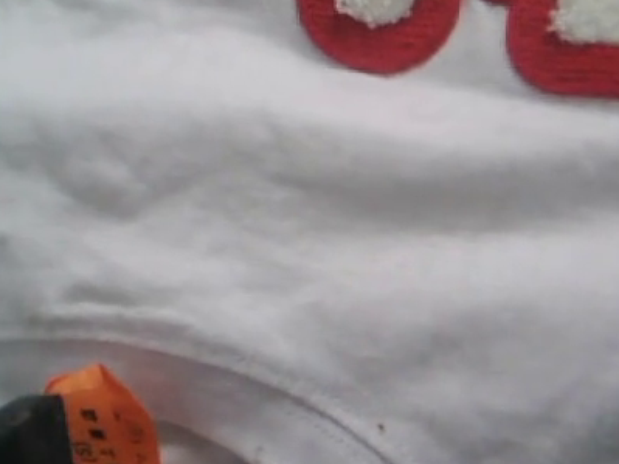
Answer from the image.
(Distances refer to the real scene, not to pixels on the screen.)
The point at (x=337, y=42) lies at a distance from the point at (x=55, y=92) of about 66 millimetres.
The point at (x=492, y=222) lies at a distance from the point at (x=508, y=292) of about 16 millimetres.
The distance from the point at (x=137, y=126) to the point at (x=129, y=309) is 41 millimetres.
